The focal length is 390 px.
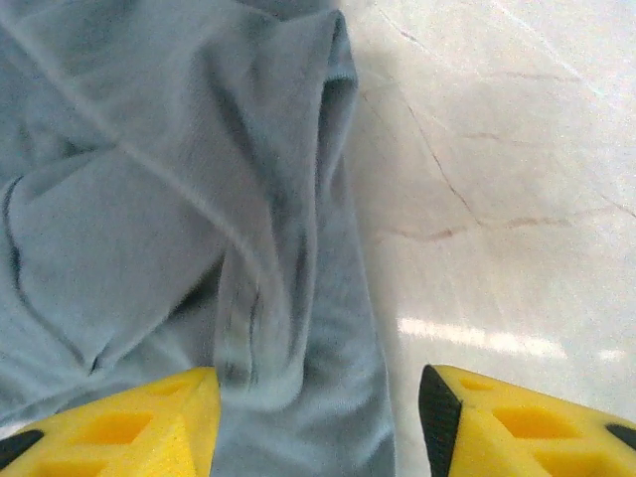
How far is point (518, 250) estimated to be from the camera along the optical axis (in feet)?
0.388

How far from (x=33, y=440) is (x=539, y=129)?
0.436ft

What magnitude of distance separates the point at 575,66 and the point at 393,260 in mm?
75

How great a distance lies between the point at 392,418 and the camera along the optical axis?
5.58 inches

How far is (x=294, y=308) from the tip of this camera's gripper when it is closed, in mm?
20

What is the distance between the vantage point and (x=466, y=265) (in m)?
0.125

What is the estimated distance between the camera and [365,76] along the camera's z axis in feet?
0.401

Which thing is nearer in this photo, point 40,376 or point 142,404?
point 142,404

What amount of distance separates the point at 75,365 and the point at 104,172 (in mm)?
64

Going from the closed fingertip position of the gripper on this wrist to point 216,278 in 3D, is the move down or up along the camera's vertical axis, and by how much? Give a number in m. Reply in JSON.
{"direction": "up", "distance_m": 0.024}

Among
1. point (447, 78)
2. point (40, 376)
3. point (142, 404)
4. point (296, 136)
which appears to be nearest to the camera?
point (142, 404)

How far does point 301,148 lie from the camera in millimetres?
93

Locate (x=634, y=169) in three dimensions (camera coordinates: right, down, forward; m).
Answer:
(0.085, -0.019, 0.102)

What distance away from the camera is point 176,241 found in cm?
11.2

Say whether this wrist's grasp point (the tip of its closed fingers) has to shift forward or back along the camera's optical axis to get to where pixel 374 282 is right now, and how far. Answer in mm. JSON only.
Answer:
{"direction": "forward", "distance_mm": 47}

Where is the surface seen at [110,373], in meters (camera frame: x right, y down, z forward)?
(-0.075, 0.049, 0.144)

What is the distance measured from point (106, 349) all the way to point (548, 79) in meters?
0.151

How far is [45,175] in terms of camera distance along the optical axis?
134 mm

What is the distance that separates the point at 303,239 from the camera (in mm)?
97

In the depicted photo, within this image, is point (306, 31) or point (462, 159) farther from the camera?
point (462, 159)

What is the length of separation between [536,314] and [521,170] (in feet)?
0.148

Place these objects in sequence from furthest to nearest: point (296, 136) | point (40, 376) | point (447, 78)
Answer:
1. point (40, 376)
2. point (447, 78)
3. point (296, 136)

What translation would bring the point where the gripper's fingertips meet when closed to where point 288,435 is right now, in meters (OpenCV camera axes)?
(-0.010, 0.034, 0.045)

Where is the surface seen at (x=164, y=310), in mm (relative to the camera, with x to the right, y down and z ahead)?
(-44, 21, 114)

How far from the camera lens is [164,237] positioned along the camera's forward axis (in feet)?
0.371

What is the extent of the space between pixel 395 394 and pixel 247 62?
0.410 ft

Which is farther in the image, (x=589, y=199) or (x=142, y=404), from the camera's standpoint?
(x=589, y=199)
